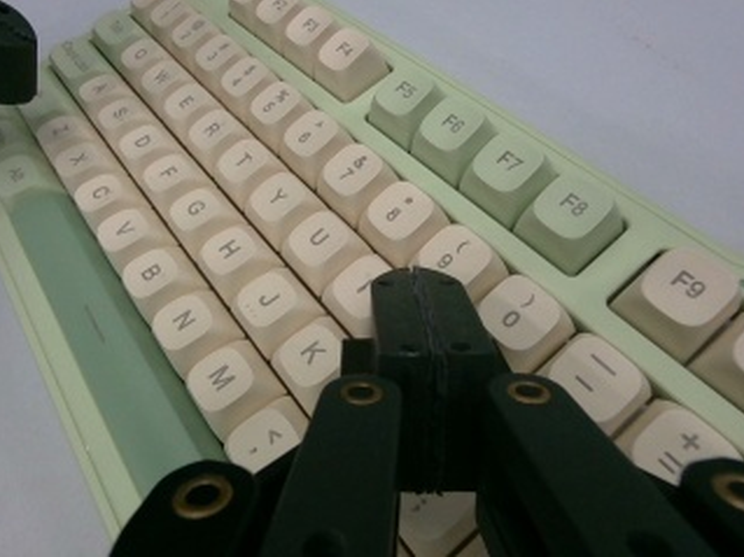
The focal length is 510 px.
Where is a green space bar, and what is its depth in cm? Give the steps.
Position in the image: (164, 439)
Edge pixels: (72, 352), (141, 317)
Size in the image = sqrt((141 - 72)^2 + (352 - 317)^2) = 77 px
Real size ≈ 1.8 cm
Distance = focal length * real size / size in the image = 510 * 1.8 / 77 = 11.9 cm
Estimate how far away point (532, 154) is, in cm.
11.9
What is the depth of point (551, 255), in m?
0.115
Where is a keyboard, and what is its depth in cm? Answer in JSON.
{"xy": [243, 159], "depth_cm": 14.6}
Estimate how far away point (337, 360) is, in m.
0.110
